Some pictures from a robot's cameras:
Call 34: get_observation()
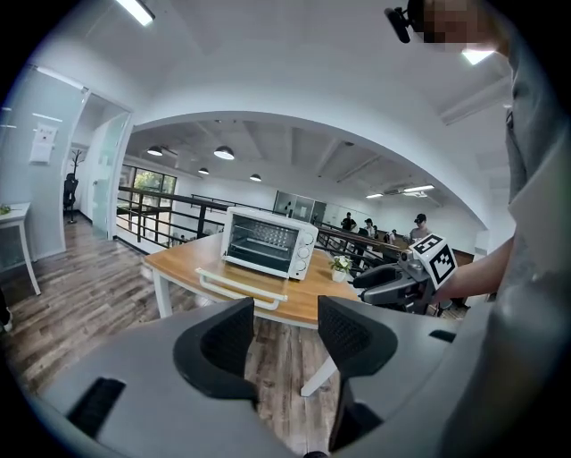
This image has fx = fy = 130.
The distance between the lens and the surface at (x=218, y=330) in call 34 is 0.07 m.
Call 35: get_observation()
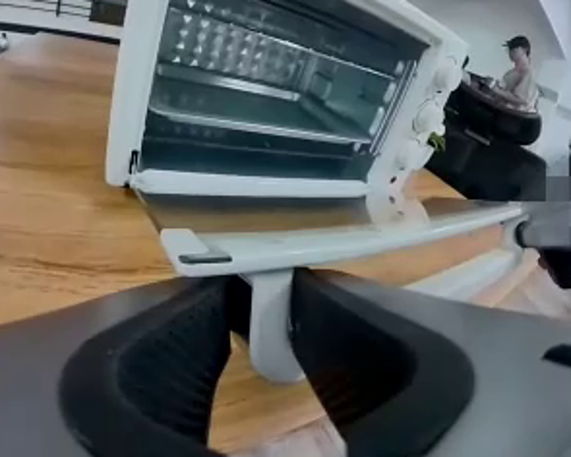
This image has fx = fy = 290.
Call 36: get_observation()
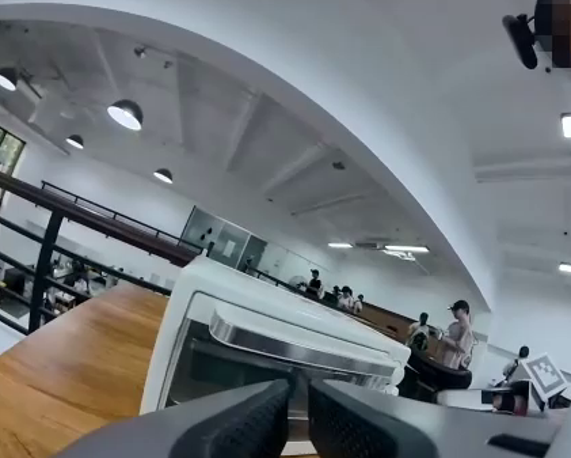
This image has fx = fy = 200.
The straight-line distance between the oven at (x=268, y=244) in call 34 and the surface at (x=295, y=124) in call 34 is 1.53 m.
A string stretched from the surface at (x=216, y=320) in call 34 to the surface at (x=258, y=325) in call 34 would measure 1.37 m.
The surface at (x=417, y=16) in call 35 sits 0.26 m from the camera.
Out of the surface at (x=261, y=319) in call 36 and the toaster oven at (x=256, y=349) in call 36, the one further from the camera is the surface at (x=261, y=319) in call 36.
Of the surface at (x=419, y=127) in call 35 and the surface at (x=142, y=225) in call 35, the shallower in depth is the surface at (x=142, y=225) in call 35.
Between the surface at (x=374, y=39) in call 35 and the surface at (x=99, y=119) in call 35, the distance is 0.42 m.
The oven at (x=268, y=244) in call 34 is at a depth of 0.85 m.
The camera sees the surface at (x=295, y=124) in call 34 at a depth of 1.41 m.
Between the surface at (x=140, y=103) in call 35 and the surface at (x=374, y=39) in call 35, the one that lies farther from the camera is the surface at (x=374, y=39) in call 35.
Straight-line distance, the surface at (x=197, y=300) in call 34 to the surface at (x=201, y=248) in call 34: 0.94 m.
